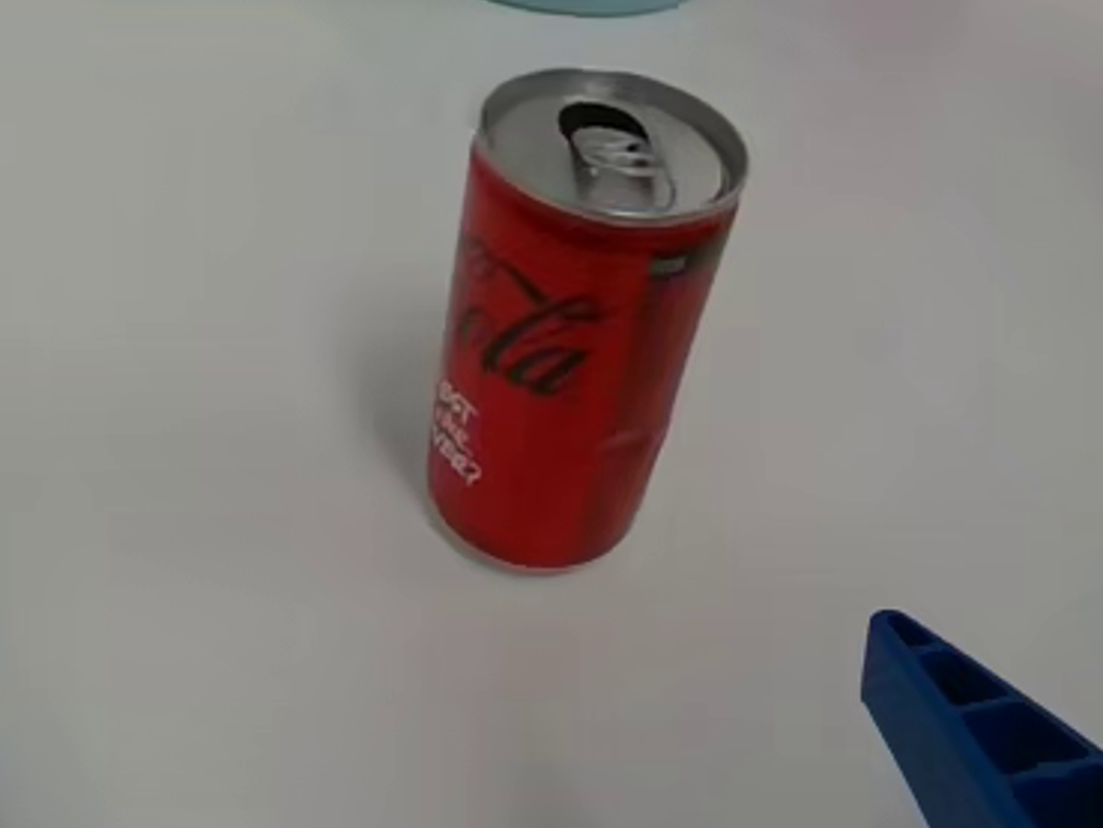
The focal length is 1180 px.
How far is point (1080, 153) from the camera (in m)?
0.440
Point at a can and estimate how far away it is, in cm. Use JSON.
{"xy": [584, 321], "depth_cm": 21.7}
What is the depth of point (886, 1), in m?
0.537
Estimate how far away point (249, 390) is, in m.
0.304
